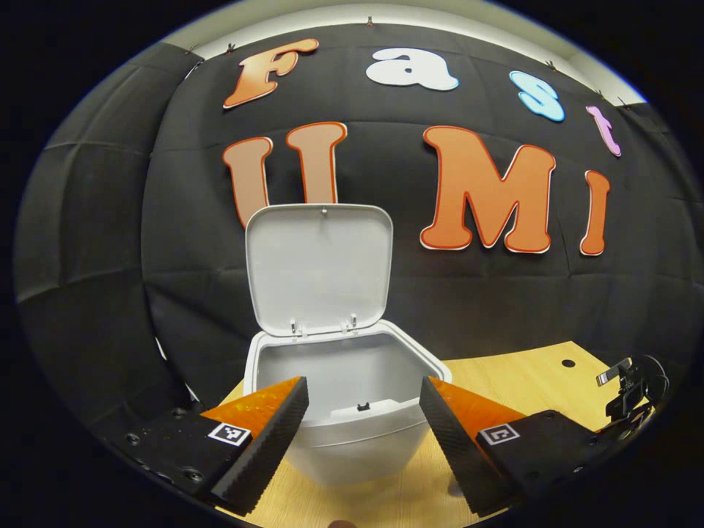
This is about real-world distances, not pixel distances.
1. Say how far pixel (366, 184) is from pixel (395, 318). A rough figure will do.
0.38 m
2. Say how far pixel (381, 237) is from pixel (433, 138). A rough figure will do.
0.31 m
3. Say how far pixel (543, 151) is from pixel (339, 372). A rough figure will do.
0.78 m
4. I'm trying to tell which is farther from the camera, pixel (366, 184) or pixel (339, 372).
Pixel (366, 184)
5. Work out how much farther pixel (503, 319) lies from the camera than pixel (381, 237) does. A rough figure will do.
0.22 m
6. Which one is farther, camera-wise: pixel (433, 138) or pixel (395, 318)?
Pixel (395, 318)
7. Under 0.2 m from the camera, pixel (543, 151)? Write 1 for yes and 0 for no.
0
